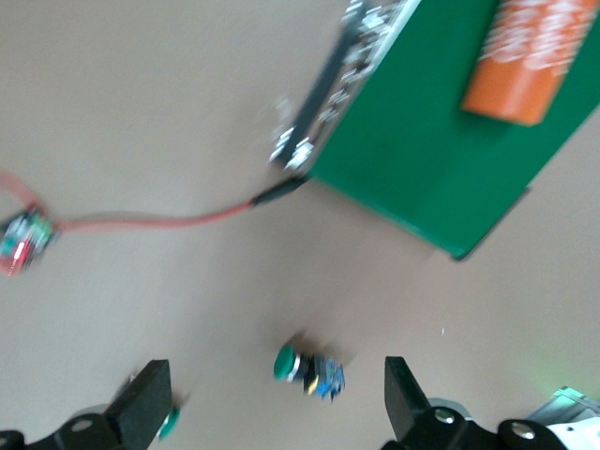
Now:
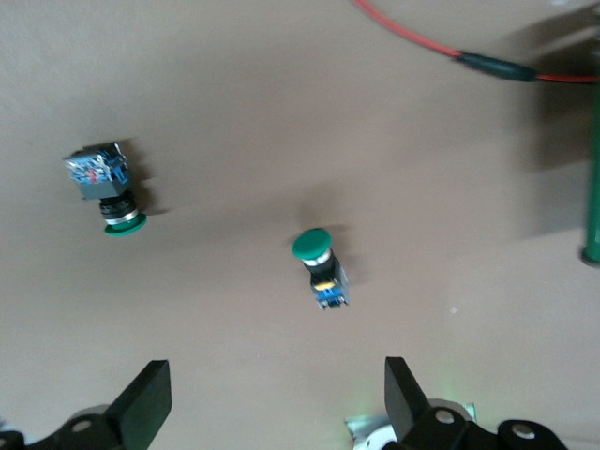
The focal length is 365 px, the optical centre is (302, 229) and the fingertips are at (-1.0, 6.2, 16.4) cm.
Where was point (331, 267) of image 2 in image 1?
[309, 368]
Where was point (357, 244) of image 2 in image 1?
[320, 336]
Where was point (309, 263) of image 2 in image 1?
[290, 378]
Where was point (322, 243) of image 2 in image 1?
[288, 356]
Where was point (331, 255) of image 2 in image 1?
[302, 359]
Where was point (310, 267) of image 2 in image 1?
[295, 379]
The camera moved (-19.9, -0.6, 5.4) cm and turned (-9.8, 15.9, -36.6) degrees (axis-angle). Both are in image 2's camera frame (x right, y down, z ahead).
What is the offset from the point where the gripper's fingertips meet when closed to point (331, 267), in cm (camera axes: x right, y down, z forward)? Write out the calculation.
In image 1: (309, 368)
Lens distortion: small
With the camera's turn undone = (309, 368) rotated by (9.8, -15.9, 36.6) degrees = (146, 255)
Parallax in x = 146 - 331 = -185 px
Pixels from centre = 146 - 302 = -156 px
Depth = (focal length * move right - pixels from centre * move ahead) / parallax = (365 * (-19.9) - (-156) * 5.4) / (-185) = (-7263.5 - (-842.4)) / (-185) = -6421.1 / (-185) = 34.7 cm
Right of the camera = (x - centre x) * depth / focal length = (331 - 302) * 34.7 / 365 = 2.8 cm
Down from the camera = (y - centre y) * depth / focal length = (267 - 229) * 34.7 / 365 = 3.6 cm
Offset = (right, down, depth) - fingertips = (2.8, 3.6, 34.7) - (-1.0, 6.2, 16.4) = (3.8, -2.6, 18.3) cm
Between the fingers? no
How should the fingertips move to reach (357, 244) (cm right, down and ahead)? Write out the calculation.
In image 1: (320, 336)
Lens distortion: small
With the camera's turn undone = (320, 336) rotated by (9.8, -15.9, 36.6) degrees = (175, 236)
Parallax in x = 175 - 357 = -182 px
Pixels from centre = 175 - 302 = -127 px
Depth = (focal length * move right - pixels from centre * move ahead) / parallax = (365 * (-19.9) - (-127) * 5.4) / (-182) = (-7263.5 - (-685.8)) / (-182) = -6577.7 / (-182) = 36.1 cm
Right of the camera = (x - centre x) * depth / focal length = (357 - 302) * 36.1 / 365 = 5.4 cm
Down from the camera = (y - centre y) * depth / focal length = (244 - 229) * 36.1 / 365 = 1.5 cm
Offset = (right, down, depth) - fingertips = (5.4, 1.5, 36.1) - (-1.0, 6.2, 16.4) = (6.4, -4.7, 19.7) cm
Between the fingers? no
